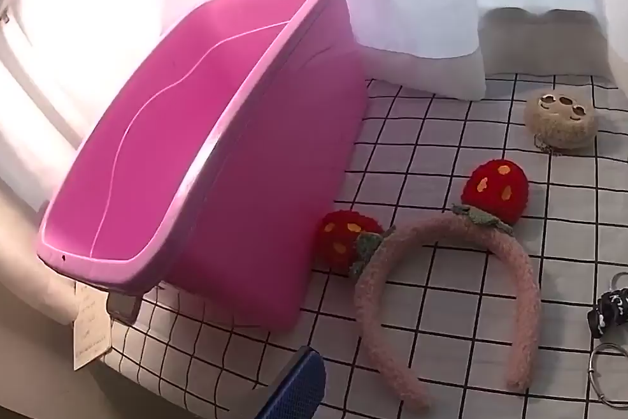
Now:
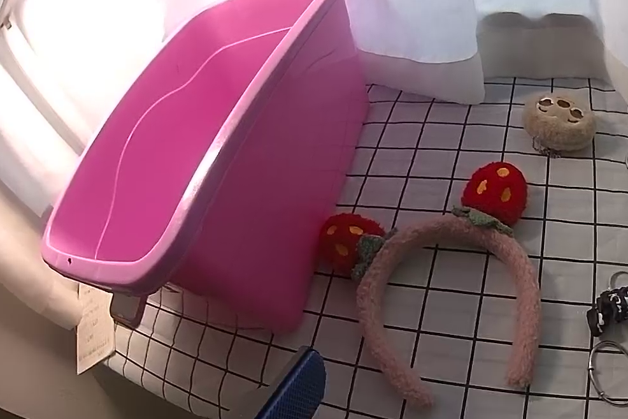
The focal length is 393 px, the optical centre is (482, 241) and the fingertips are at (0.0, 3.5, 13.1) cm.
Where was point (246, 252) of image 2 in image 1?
[239, 248]
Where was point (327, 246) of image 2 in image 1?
[325, 243]
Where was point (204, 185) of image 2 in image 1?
[198, 182]
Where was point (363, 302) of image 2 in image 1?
[361, 301]
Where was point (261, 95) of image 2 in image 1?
[258, 89]
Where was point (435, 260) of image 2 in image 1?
[434, 259]
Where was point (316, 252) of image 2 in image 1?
[314, 249]
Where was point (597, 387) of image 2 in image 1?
[597, 389]
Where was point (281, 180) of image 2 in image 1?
[277, 175]
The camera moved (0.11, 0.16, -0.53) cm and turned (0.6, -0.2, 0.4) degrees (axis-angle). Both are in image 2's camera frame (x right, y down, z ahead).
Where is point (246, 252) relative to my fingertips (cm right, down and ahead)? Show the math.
Match in image 1: (239, 248)
Lens distortion: too large to triangulate
Depth by eye ≈ 22.9 cm
Right of the camera ≈ -15.8 cm
Down from the camera ≈ 0.8 cm
Offset = (right, down, depth) − fingertips = (-15.8, 0.8, 22.9) − (0.0, 3.5, 13.1) = (-15.8, -2.7, 9.8) cm
Between the fingers? no
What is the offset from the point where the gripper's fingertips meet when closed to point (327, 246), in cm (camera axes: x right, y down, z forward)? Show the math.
Match in image 1: (325, 243)
Lens distortion: small
With the camera's turn undone = (325, 243) rotated by (-0.6, 0.2, -0.4) degrees = (327, 248)
Parallax in y = 248 − 246 = 2 px, too small to triangulate
Depth by eye ≈ 32.6 cm
Right of the camera ≈ -13.6 cm
Down from the camera ≈ 0.4 cm
Offset = (right, down, depth) − fingertips = (-13.6, 0.4, 32.6) − (0.0, 3.5, 13.1) = (-13.6, -3.1, 19.5) cm
Between the fingers? no
